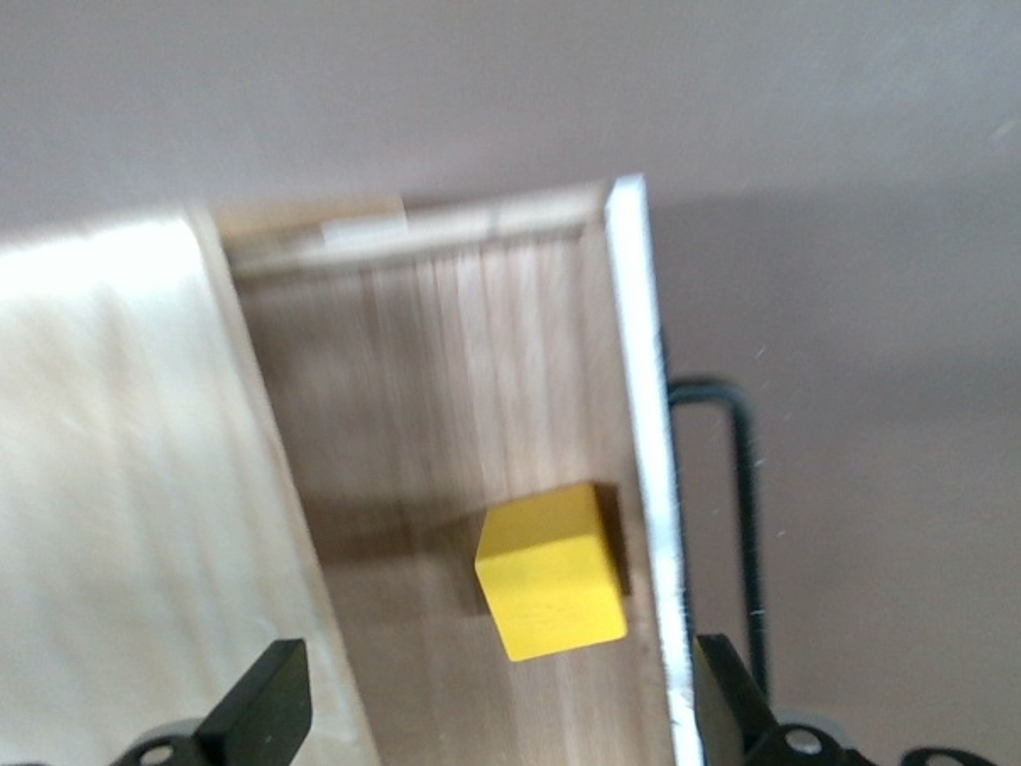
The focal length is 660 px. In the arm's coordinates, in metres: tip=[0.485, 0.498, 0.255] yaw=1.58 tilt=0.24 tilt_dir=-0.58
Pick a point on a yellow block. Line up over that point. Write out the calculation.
Yellow block: at (551, 572)
Where the gripper would land: (557, 452)
Gap right in the picture ≈ 0.003 m
Gap up in the picture ≈ -0.029 m
Picture right, in the arm's axes = (cos(yaw), sin(yaw)) = (cos(1.58), sin(1.58)) = (-0.009, 1.000)
Picture up, in the arm's axes = (-sin(yaw), cos(yaw)) = (-1.000, -0.009)
Move = gap right × picture right + gap up × picture up = 0.003 × (-0.009, 1.000) + (-0.029) × (-1.000, -0.009) = (0.029, 0.003) m
Goal = tip + move = (0.485, 0.498) + (0.029, 0.003) = (0.514, 0.501) m
Length of the move = √(0.029² + 0.003²) = 0.029 m
Lined up already (within 0.02 m)? 0.029 ≥ 0.02, so no
